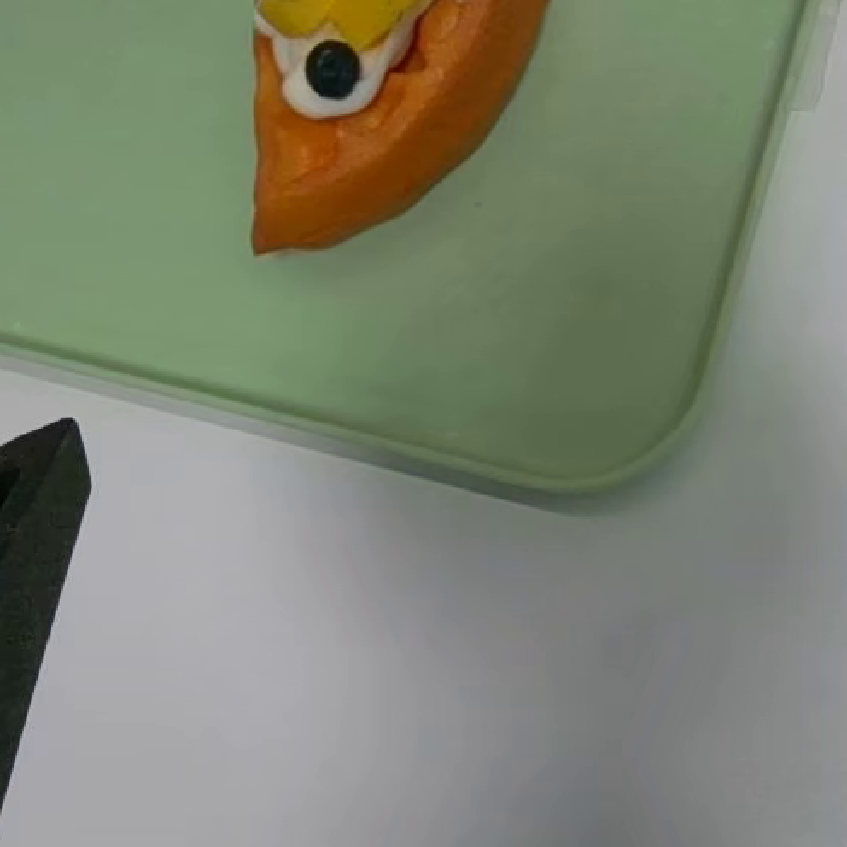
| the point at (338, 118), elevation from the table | 4 centimetres. |
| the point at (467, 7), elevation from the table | 4 centimetres. |
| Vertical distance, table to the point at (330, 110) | 4 centimetres. |
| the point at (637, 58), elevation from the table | 0 centimetres. |
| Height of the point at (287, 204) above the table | 3 centimetres. |
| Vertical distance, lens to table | 27 centimetres. |
